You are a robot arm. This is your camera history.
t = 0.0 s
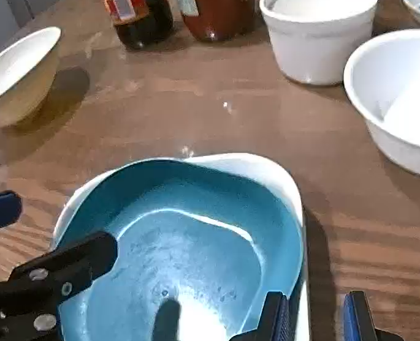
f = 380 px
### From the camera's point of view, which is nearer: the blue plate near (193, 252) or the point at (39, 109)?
It looks like the blue plate near (193, 252) is nearer.

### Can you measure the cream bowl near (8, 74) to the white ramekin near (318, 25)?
35.9 cm or so.

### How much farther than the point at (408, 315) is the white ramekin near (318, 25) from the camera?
7.5 cm.

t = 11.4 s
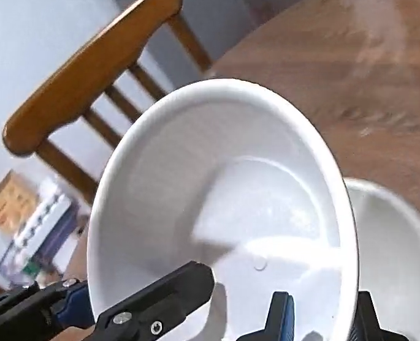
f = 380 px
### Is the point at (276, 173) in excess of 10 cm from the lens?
yep

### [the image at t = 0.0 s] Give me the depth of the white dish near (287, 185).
Roughly 18.3 cm from the viewpoint.

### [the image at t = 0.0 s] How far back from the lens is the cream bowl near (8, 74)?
It's roughly 40.0 cm from the lens.

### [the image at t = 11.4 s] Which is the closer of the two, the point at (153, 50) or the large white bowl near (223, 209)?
The large white bowl near (223, 209) is the nearer one.

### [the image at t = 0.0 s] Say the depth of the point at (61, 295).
Depth: 12.2 cm.

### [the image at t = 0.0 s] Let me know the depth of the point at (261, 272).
About 17.4 cm from the camera.

